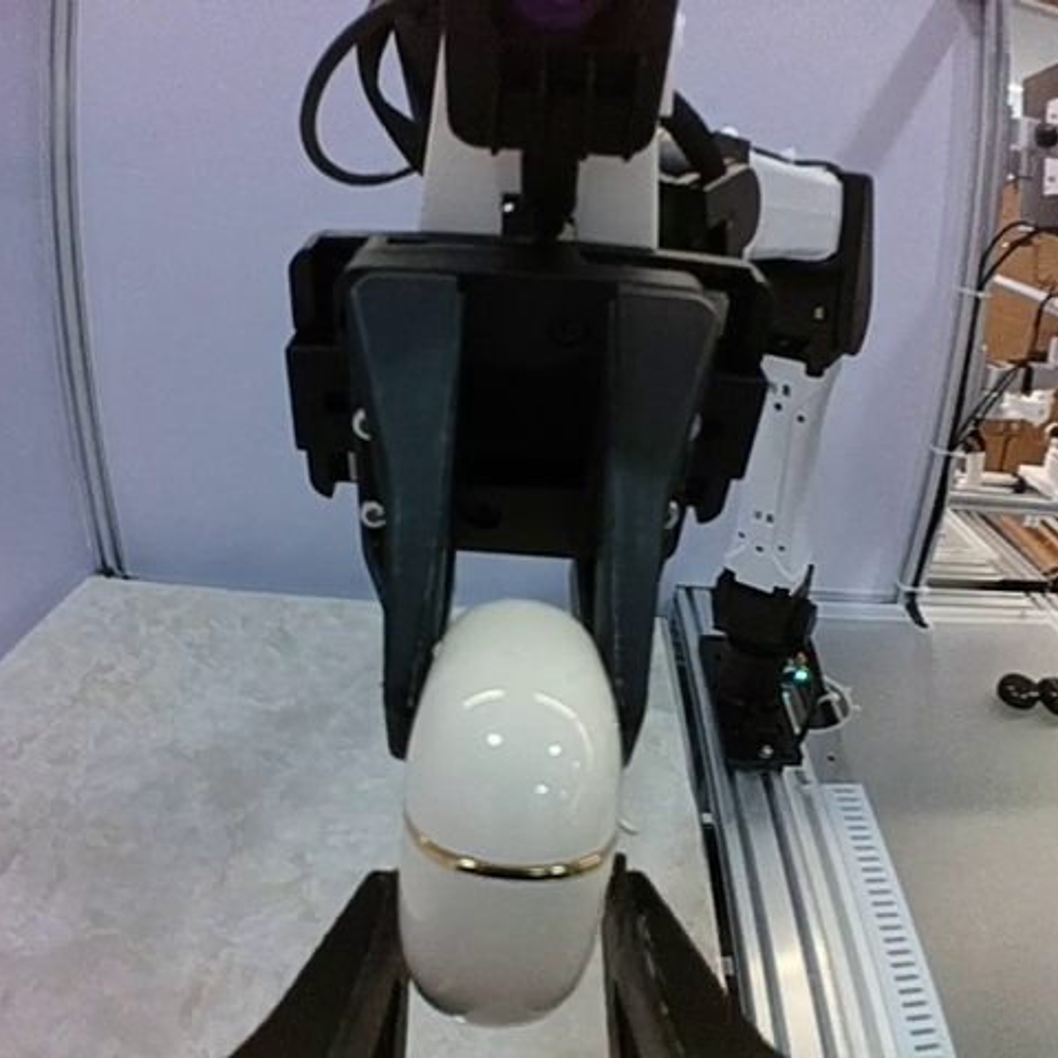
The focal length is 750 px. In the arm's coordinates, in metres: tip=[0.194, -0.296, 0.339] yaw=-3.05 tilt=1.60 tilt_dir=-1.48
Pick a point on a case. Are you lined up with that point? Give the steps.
Case: at (510, 805)
Going straight down, the gripper lands at: (505, 904)
Gap right in the picture ≈ 0.000 m
Gap up in the picture ≈ -0.011 m, after correcting for the viewing angle (in raw pixels, the point is above the landing spot)
Picture right, in the arm's axes = (cos(yaw), sin(yaw)) = (cos(-3.05), sin(-3.05)) = (-0.996, -0.091)
Picture up, in the arm's axes = (-sin(yaw), cos(yaw)) = (0.091, -0.996)
Move = gap right × picture right + gap up × picture up = 0.000 × (-0.996, -0.091) + (-0.011) × (0.091, -0.996) = (-0.001, 0.011) m
Goal = tip + move = (0.194, -0.296) + (-0.001, 0.011) = (0.193, -0.285) m
Distance to move = √((-0.001)² + 0.011²) = 0.011 m
Lined up (within 0.02 m)? 0.011 < 0.02, so yes
